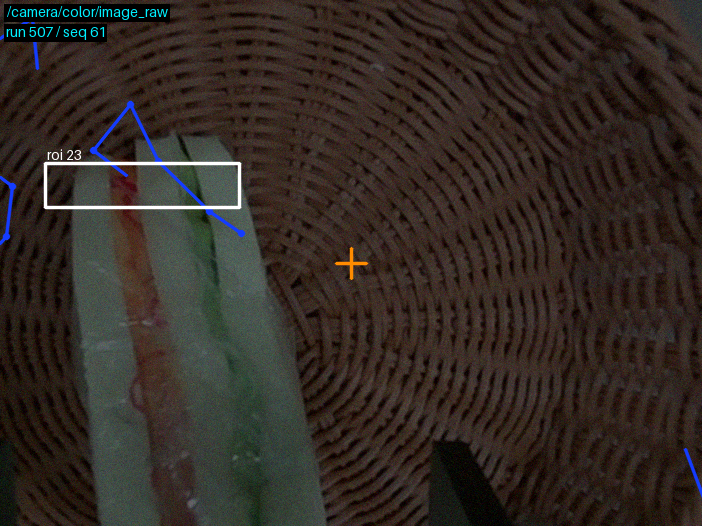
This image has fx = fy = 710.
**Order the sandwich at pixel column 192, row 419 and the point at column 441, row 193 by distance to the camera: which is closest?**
sandwich at pixel column 192, row 419

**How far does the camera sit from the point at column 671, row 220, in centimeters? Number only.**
21.5

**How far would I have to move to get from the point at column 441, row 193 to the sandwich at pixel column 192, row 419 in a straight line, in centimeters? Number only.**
11.5

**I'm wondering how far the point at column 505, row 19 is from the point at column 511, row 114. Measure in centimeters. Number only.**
3.7

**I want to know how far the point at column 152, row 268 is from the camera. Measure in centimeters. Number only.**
18.4

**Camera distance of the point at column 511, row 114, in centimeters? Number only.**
24.1

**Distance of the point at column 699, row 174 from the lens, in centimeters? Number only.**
20.1

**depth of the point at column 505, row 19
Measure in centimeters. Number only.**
21.3

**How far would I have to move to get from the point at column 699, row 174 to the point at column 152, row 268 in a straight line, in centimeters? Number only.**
14.9

